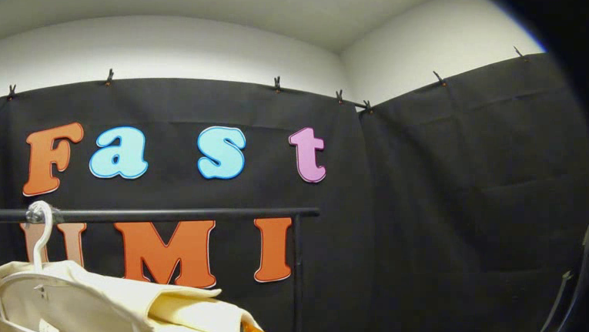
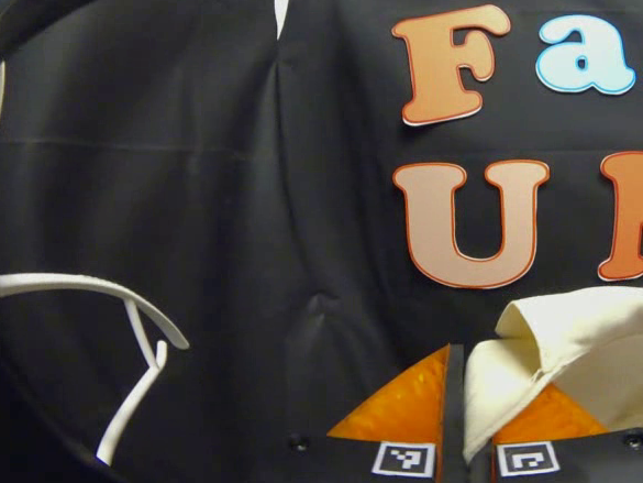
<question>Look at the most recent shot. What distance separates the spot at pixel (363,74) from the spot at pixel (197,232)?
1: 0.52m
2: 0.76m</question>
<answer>1</answer>
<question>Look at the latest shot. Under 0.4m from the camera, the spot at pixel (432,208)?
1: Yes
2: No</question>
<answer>2</answer>
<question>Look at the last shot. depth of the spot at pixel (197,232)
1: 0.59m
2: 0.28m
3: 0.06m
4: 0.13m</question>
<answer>1</answer>
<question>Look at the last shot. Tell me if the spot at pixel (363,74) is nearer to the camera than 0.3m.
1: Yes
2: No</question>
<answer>2</answer>
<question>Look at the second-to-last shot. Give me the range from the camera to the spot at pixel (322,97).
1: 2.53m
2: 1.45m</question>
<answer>2</answer>
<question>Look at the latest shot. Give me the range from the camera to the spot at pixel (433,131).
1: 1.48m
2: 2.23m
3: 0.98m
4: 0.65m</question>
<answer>4</answer>
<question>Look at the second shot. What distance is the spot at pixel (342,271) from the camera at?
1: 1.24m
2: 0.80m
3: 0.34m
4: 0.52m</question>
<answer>2</answer>
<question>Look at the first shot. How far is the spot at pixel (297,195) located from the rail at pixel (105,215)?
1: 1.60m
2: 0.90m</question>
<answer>2</answer>
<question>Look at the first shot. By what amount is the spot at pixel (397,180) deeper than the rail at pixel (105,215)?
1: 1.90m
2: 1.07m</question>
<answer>2</answer>
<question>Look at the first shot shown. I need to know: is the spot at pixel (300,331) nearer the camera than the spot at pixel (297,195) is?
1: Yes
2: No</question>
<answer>1</answer>
